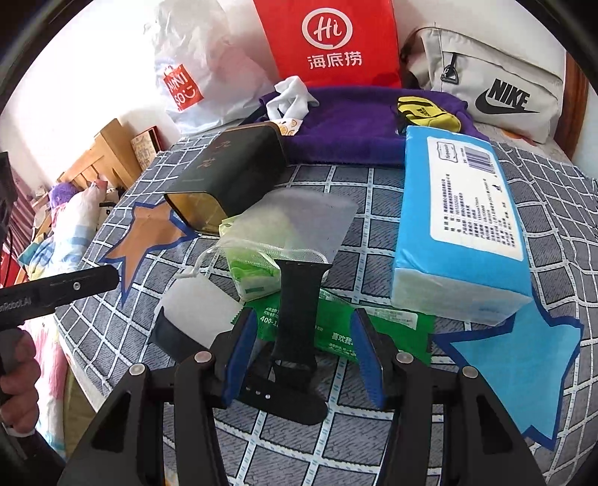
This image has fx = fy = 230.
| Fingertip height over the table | 27 mm |
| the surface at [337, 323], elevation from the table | 17 mm |
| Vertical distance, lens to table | 152 mm |
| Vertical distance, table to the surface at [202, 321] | 33 mm |
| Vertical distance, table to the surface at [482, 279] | 55 mm |
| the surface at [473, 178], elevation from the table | 58 mm |
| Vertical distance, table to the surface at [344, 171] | 0 mm |
